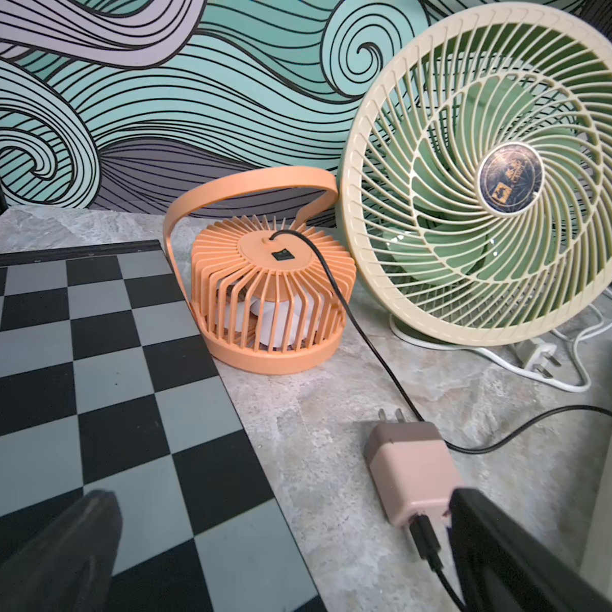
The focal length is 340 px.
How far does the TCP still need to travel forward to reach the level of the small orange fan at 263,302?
13.4 cm

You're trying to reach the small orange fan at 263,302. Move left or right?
Left

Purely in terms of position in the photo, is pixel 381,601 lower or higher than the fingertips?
Lower

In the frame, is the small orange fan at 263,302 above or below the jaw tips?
Above

